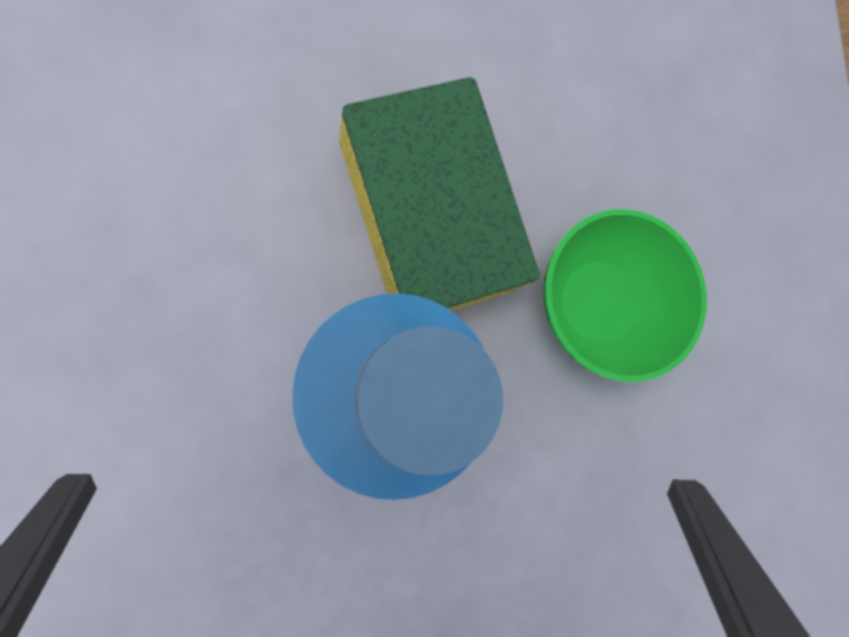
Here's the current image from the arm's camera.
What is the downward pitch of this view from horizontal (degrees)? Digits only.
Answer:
78
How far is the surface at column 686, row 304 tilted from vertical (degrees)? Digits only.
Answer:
20
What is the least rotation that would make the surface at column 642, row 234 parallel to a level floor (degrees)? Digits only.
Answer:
68
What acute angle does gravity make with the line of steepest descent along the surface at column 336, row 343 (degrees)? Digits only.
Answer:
26
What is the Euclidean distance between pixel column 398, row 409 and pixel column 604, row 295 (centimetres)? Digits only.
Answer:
22.5
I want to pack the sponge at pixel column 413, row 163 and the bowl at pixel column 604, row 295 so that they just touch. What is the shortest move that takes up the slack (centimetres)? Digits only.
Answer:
0.5
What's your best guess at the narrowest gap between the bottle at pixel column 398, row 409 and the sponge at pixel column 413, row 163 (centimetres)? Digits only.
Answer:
0.7
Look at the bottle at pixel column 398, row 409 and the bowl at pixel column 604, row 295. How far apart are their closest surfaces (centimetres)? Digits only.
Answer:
6.1
